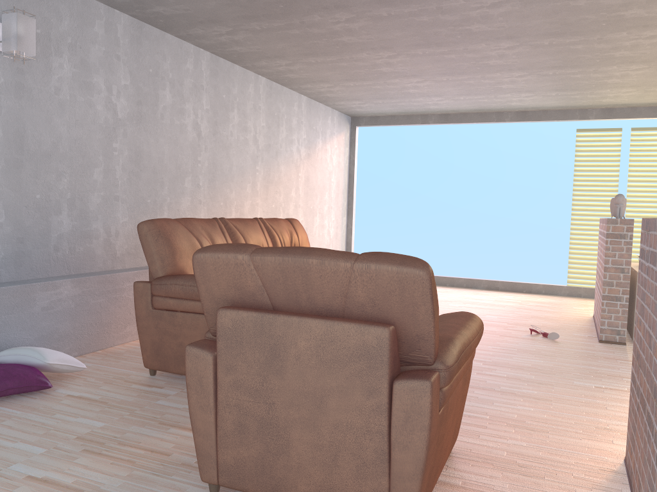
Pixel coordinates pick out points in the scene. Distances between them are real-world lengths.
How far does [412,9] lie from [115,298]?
116 inches

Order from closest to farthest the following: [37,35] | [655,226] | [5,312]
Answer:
[655,226] → [5,312] → [37,35]

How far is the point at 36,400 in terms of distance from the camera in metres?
2.98

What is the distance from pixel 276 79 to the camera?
632 centimetres

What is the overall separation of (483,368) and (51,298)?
9.45 ft

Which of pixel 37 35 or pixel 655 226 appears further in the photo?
pixel 37 35

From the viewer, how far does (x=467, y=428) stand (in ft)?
9.15

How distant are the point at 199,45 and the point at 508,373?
3.76 metres

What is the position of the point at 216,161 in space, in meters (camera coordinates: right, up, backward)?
(-1.08, 0.81, -5.49)

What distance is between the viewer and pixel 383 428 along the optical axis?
1742 millimetres

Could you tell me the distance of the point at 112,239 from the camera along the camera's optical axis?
4.30 metres

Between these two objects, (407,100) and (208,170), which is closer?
(208,170)

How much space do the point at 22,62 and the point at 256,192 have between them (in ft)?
9.75

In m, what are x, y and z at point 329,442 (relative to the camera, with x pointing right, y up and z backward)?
(0.00, -0.63, -1.82)

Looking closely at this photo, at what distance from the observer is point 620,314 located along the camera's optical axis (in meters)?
4.76

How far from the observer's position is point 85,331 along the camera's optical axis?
12.7 ft

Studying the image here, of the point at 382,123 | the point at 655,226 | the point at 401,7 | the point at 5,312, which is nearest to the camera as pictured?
the point at 655,226

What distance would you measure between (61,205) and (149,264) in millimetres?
985

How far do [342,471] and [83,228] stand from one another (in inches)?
117

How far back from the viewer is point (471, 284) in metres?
8.08

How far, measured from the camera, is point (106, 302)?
13.3 feet

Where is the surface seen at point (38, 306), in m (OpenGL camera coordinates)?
(-1.80, -0.38, -3.52)

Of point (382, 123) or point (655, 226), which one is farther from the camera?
point (382, 123)
